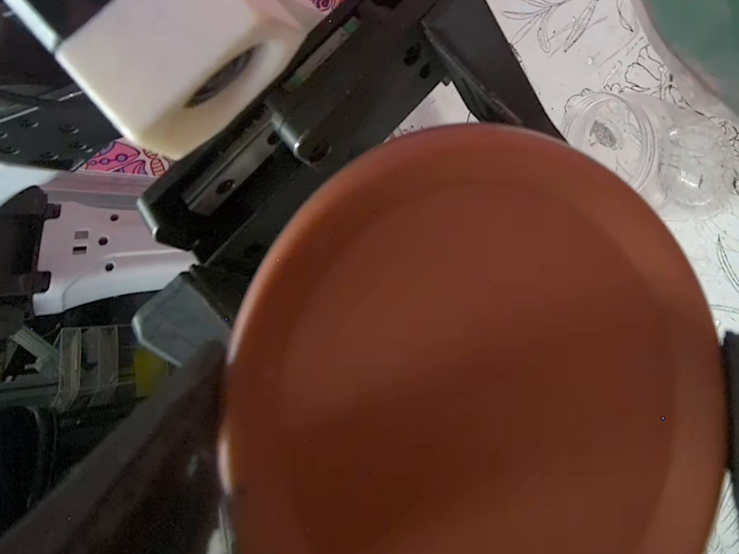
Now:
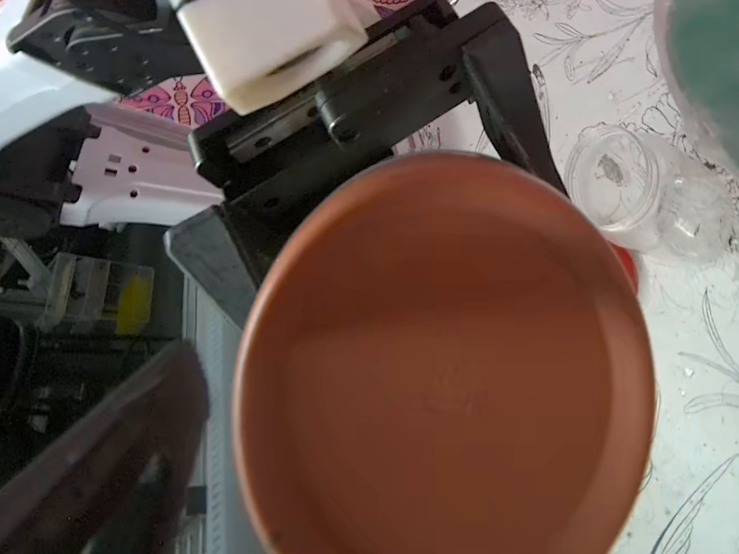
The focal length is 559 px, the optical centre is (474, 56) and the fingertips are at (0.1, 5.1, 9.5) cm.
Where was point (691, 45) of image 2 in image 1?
out of view
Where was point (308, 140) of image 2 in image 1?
[277, 171]
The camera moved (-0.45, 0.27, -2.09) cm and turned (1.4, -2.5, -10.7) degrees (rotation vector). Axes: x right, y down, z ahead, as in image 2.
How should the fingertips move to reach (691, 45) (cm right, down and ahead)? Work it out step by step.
Same point in image 1: out of view, so can't triangulate
Estimated depth ≈ 20.4 cm
Right of the camera = (x - centre x) × depth / focal length = (691 - 474) × 20.4 / 559 = 7.9 cm
Down from the camera = (y - centre y) × depth / focal length = (45 - 56) × 20.4 / 559 = -0.4 cm
Offset = (right, down, depth) - fingertips = (7.9, -0.4, 20.4) - (0.1, 5.1, 9.5) = (7.8, -5.5, 10.9) cm
Is that point where the fingertips would close? no
